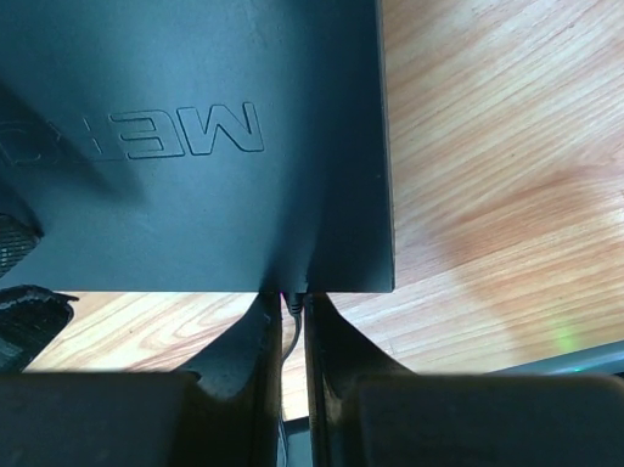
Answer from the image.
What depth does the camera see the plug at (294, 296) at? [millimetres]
From where the picture was taken, the plug at (294, 296) is about 126 millimetres away.
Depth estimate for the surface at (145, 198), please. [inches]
Along the camera's viewing axis, the surface at (145, 198) is 4.3 inches out.
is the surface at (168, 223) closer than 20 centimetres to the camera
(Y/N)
Y
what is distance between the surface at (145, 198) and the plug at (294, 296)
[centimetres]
The segment joining the surface at (145, 198) and the plug at (294, 296) has a length of 4.6 centimetres.
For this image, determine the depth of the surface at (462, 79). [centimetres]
Measured from the camera, the surface at (462, 79) is 10.6 centimetres away.
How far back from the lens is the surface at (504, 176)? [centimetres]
The surface at (504, 176) lies at roughly 12.2 centimetres from the camera.
